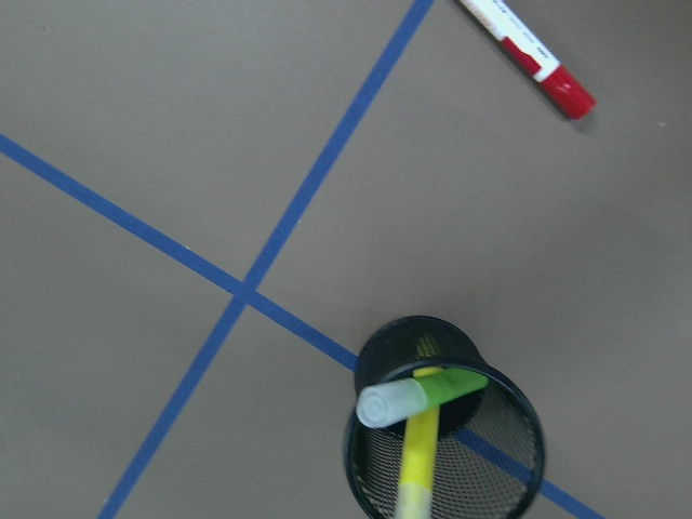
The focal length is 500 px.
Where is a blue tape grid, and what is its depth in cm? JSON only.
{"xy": [243, 291], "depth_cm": 31.4}
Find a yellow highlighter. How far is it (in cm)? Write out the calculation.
Position in the image: (414, 496)
Edges: (401, 461), (434, 464)
Size in pixels = √((434 − 401)² + (464 − 461)²) = 33 px
Actual size ≈ 1.5 cm
Depth = focal length × actual size ÷ size in pixels = 500 × 1.5 ÷ 33 = 22.7 cm
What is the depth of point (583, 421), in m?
0.314
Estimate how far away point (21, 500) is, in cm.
33.5
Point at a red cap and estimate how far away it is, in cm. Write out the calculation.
Position in the image: (560, 85)
Edges: (550, 75), (586, 113)
Size in pixels = √((586 − 550)² + (113 − 75)²) = 52 px
Actual size ≈ 3.0 cm
Depth = focal length × actual size ÷ size in pixels = 500 × 3.0 ÷ 52 = 28.8 cm
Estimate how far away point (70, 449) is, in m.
0.329
